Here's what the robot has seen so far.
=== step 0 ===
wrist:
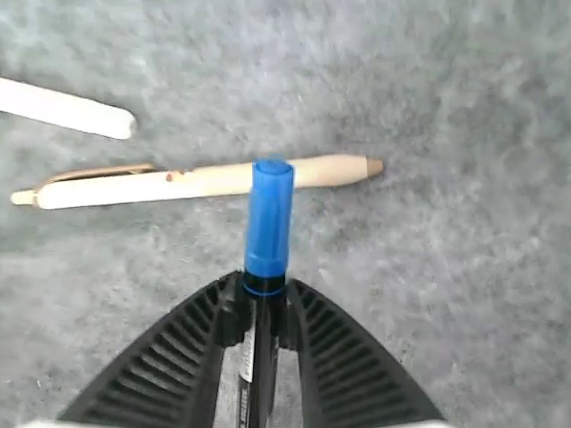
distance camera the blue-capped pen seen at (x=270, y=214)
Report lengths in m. That's 0.114 metres.
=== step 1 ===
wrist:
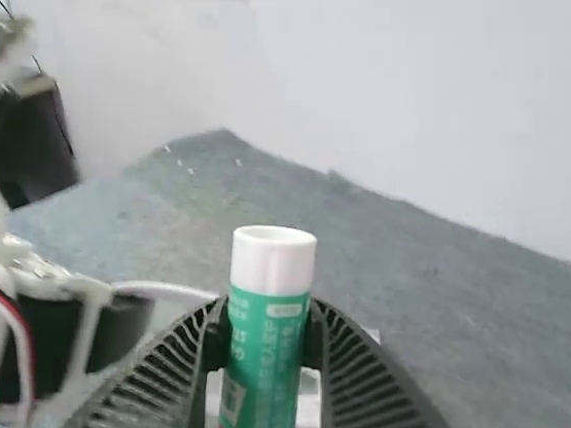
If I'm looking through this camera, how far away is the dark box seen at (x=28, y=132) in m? It's 1.255 metres away.
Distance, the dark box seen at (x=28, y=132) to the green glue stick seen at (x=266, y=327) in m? About 1.353 metres apart.
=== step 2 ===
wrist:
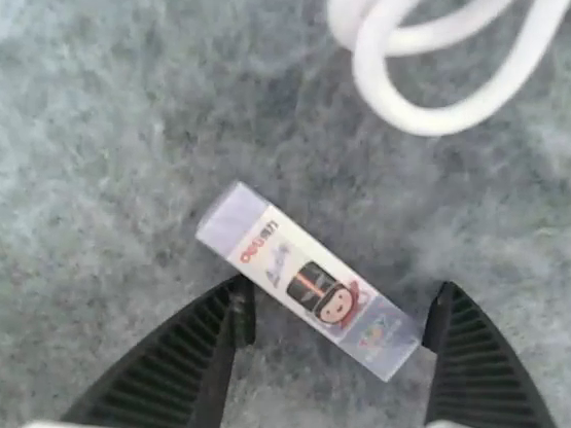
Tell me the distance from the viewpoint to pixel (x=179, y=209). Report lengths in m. Pixel (x=179, y=209) sits about 0.124 metres away.
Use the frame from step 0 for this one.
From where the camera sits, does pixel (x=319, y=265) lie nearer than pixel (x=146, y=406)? No.
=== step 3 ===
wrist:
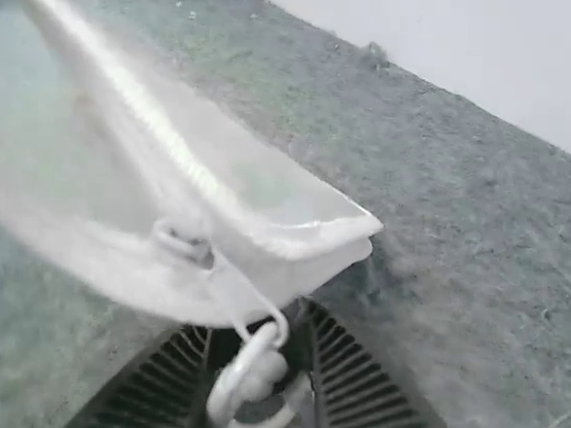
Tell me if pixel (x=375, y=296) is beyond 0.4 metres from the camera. No.
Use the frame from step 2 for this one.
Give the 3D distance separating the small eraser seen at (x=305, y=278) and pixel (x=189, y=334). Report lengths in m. Straight line: 0.031 metres.
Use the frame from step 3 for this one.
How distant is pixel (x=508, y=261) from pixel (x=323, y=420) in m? The distance is about 0.241 metres.
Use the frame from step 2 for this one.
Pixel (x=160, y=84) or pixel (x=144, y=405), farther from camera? Pixel (x=160, y=84), by depth.
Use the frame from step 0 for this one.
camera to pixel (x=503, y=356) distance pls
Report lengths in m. It's 0.177 metres away.
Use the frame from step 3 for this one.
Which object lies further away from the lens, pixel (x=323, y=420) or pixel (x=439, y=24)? pixel (x=439, y=24)
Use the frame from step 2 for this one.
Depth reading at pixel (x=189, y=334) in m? Around 0.104 metres.
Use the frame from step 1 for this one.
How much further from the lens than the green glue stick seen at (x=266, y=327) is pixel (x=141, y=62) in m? Around 0.743 metres, I think.
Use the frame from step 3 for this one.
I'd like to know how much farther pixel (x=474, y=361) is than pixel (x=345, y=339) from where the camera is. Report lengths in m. 0.123 metres farther.
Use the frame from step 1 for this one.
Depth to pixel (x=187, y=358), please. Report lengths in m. Depth: 0.101 metres.
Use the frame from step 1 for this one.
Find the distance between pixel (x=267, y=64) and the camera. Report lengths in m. Pixel (x=267, y=64) sits about 0.636 metres away.
